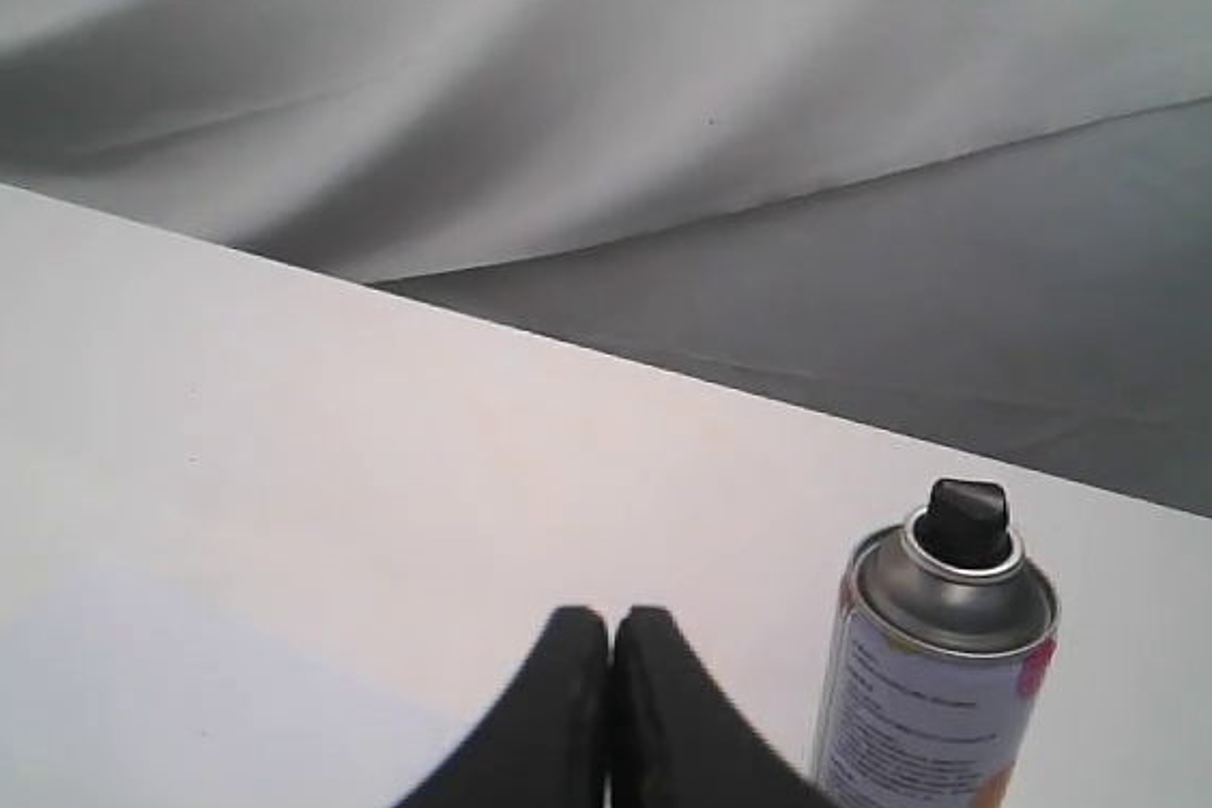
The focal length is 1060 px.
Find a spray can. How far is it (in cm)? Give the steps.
Pixel: (940, 712)
Opposite edges: (832, 632), (1035, 703)
Size in the image = √((1035 - 832)² + (703 - 632)²) = 215 px
Physical size ≈ 5.8 cm
Distance = focal length × physical size / size in the image = 1060 × 5.8 / 215 = 28.6 cm
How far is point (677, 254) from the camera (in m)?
0.909
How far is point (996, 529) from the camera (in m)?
0.287
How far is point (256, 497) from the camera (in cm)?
55.2
